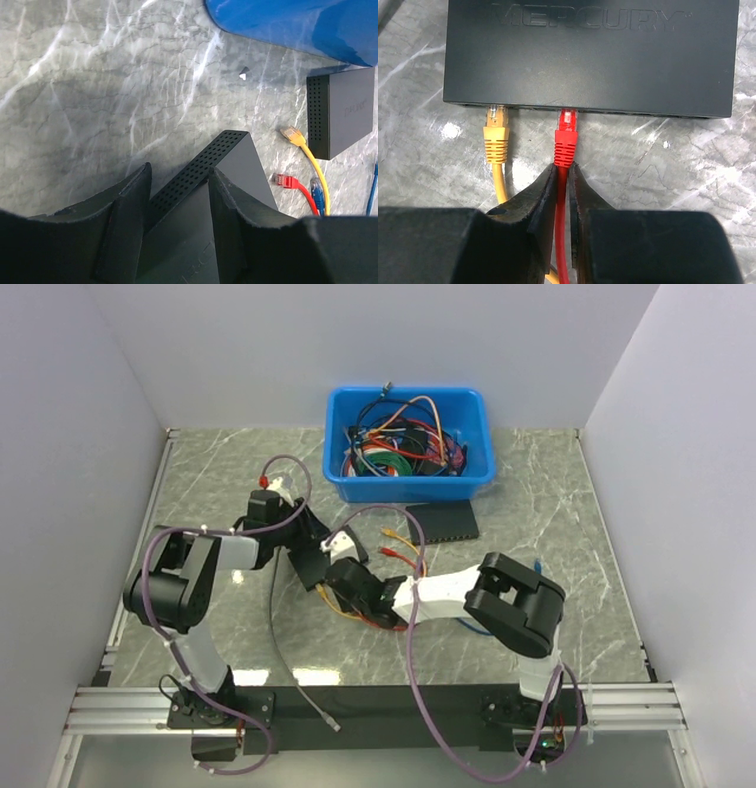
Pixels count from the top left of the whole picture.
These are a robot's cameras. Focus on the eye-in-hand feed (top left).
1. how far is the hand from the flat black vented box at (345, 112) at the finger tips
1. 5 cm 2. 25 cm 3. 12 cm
2.
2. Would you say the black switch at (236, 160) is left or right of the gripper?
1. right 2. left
1.
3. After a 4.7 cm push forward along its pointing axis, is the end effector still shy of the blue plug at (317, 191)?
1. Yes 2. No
1.
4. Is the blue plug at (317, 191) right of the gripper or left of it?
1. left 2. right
2.
